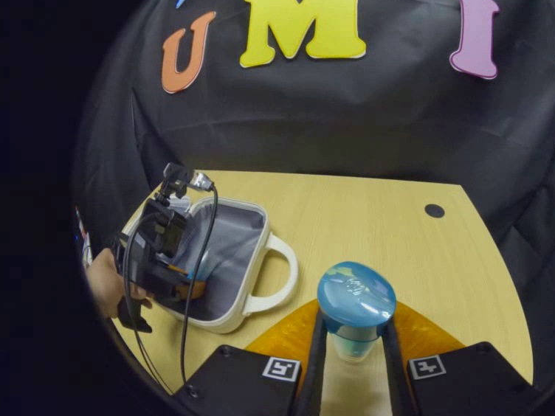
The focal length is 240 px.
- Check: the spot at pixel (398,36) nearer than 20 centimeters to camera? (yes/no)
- no
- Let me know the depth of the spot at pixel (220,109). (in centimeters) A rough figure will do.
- 65 centimeters
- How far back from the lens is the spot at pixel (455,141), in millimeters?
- 472 millimeters
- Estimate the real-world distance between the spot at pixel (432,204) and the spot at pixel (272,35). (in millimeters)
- 674 millimeters
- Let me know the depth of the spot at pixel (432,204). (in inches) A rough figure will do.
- 20 inches
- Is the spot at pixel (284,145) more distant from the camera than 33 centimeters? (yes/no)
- yes
